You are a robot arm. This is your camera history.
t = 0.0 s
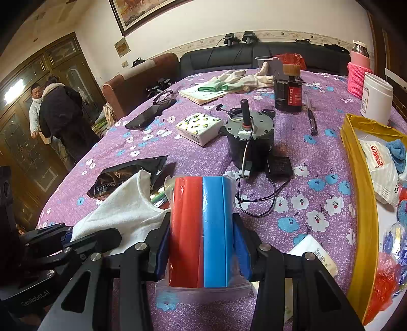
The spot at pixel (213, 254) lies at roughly 9 cm from the camera.
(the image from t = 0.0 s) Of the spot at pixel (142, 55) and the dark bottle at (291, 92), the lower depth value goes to the dark bottle at (291, 92).
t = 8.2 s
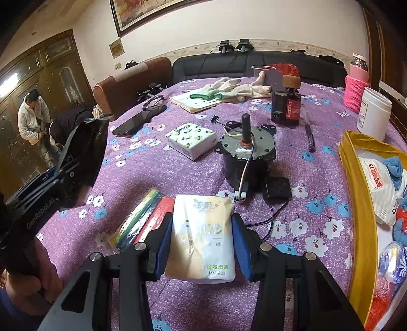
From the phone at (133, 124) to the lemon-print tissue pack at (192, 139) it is 22 cm.
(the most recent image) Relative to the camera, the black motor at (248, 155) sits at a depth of 14 cm.
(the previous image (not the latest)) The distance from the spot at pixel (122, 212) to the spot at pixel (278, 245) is 14 cm.
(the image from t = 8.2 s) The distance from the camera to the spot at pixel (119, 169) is 25 cm.
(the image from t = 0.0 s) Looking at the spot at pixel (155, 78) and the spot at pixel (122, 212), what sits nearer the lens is the spot at pixel (122, 212).
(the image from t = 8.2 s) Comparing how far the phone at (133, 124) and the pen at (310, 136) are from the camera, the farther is the phone.
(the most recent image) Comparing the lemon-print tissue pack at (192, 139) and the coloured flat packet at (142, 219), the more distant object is the lemon-print tissue pack.
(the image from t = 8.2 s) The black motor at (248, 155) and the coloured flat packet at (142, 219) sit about 12 cm from each other.
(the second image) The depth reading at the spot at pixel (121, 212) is 18 cm.
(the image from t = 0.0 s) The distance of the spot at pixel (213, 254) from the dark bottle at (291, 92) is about 28 cm.
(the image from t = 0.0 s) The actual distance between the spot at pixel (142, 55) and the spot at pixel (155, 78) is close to 85 cm.
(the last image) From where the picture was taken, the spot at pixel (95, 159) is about 15 cm away.
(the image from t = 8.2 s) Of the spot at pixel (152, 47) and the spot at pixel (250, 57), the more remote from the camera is the spot at pixel (152, 47).
